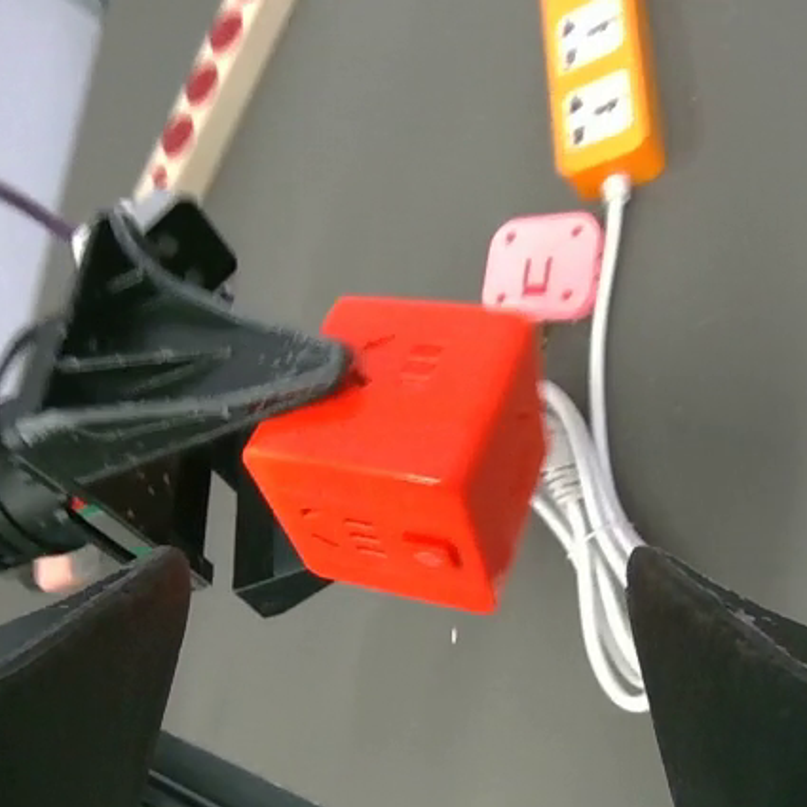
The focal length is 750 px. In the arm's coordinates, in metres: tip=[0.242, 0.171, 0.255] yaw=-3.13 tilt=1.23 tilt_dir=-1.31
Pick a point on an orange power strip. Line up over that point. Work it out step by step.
Orange power strip: pixel (604, 105)
Spot straight below the gripper: (707, 628)
Offset right in the picture ≈ -0.015 m
Offset up in the picture ≈ 0.263 m
Picture right, in the arm's axes = (cos(yaw), sin(yaw)) = (cos(-3.13), sin(-3.13)) = (-1.000, -0.012)
Picture up, in the arm's axes = (-sin(yaw), cos(yaw)) = (0.012, -1.000)
Move = offset right * picture right + offset up * picture up = -0.015 * (-1.000, -0.012) + 0.263 * (0.012, -1.000) = (0.018, -0.263) m
Target = tip + move = (0.242, 0.171) + (0.018, -0.263) = (0.260, -0.092) m
Length of the move = sqrt(0.018^2 + (-0.263)^2) = 0.264 m
Already lined up (within 0.02 m)? 0.264 >= 0.02, so no
